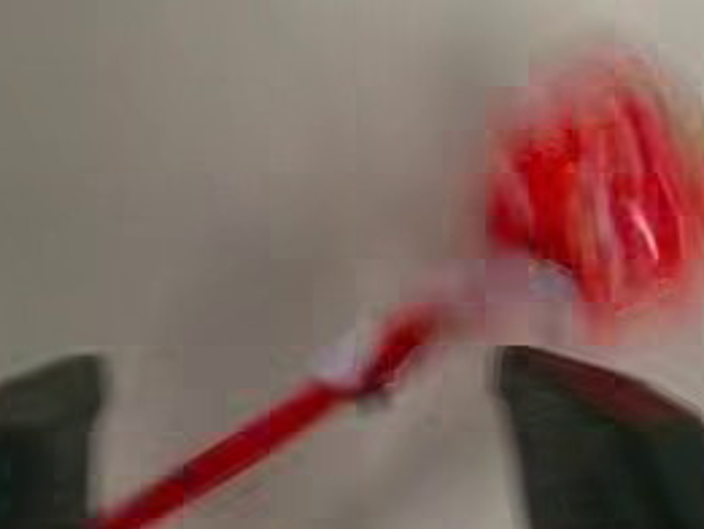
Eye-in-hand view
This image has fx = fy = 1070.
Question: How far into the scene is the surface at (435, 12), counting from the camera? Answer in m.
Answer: That's 0.133 m.

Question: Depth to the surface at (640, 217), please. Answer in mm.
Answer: Close to 108 mm.

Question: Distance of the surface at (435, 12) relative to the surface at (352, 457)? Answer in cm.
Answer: approx 5.7 cm

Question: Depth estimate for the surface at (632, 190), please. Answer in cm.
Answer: 10.8 cm or so.

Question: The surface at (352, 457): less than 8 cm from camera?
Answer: no

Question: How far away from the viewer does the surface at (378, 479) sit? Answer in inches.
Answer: Roughly 4.3 in.

